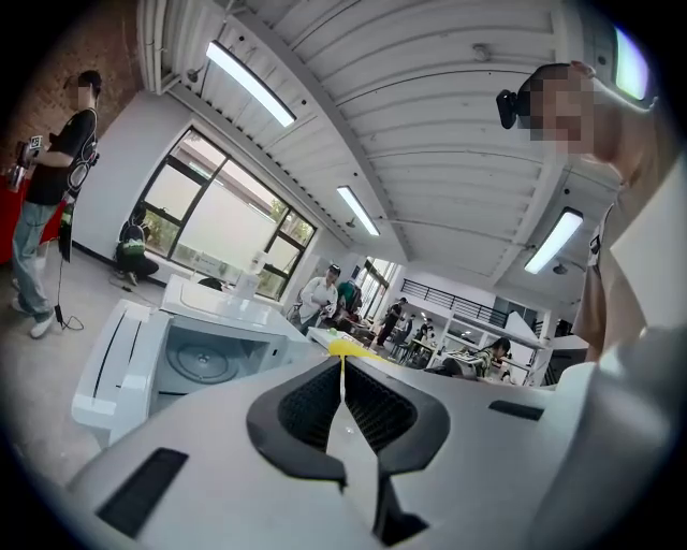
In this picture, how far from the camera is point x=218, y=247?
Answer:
Approximately 266.3 centimetres.
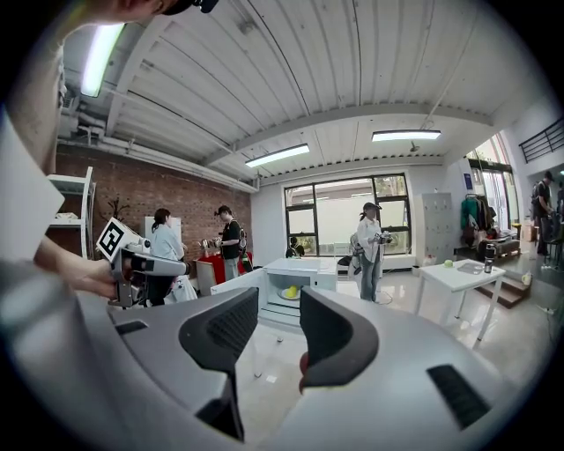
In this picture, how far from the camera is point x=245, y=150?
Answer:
Approximately 220.6 centimetres.
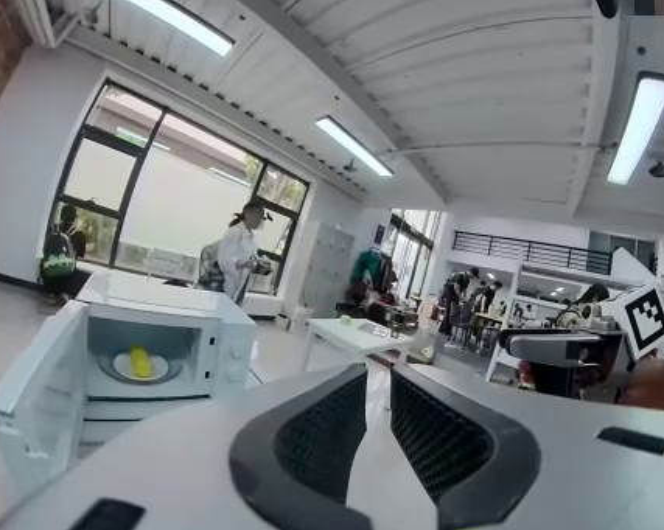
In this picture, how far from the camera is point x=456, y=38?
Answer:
Approximately 102.2 centimetres.
